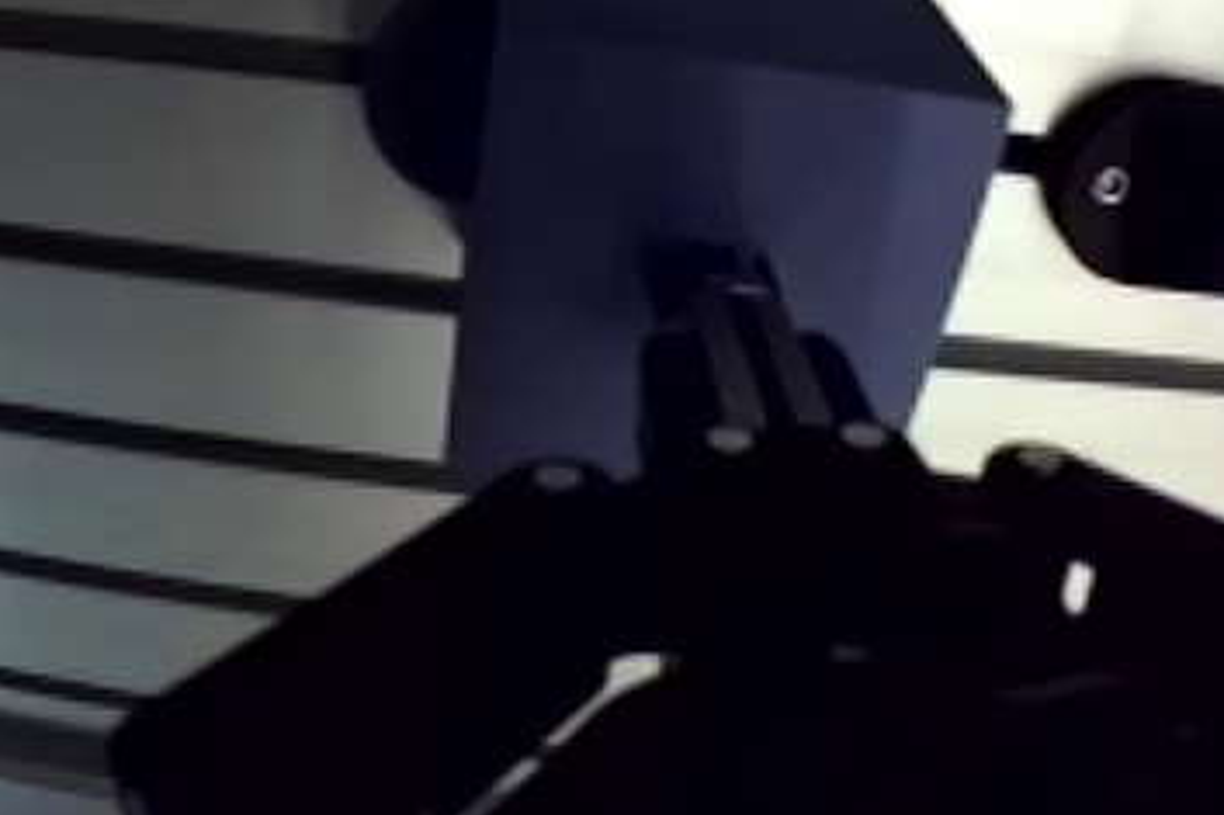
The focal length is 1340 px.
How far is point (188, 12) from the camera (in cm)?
24.9
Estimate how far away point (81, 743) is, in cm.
36.0
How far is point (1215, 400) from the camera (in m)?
0.290
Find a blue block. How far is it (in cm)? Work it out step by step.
Position in the image: (747, 98)
Edge pixels: (476, 190), (970, 235)
Apparent size = sqrt((970 - 476)^2 + (235 - 190)^2) = 496 px
Real size ≈ 7.3 cm
Distance = focal length * real size / apparent size = 1340 * 7.3 / 496 = 19.7 cm
